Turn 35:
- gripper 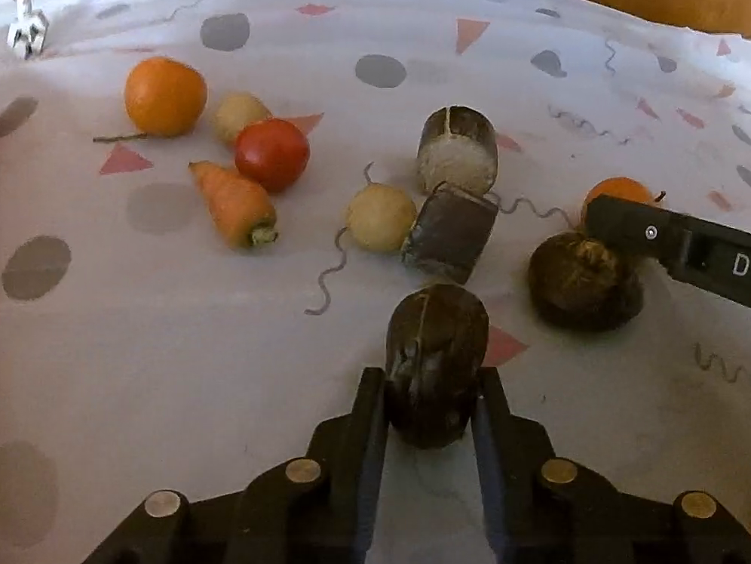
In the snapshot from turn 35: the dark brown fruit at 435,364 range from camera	10.1cm
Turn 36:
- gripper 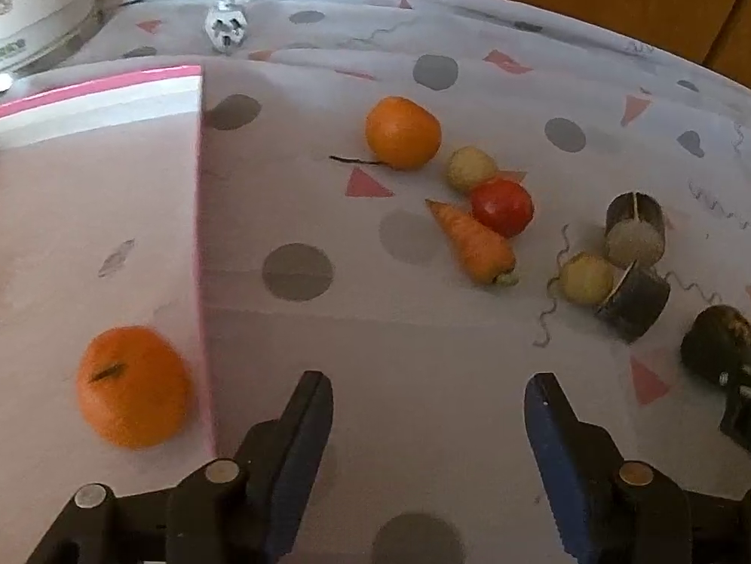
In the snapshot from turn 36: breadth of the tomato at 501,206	3.1cm
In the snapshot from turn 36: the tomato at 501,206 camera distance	21.7cm
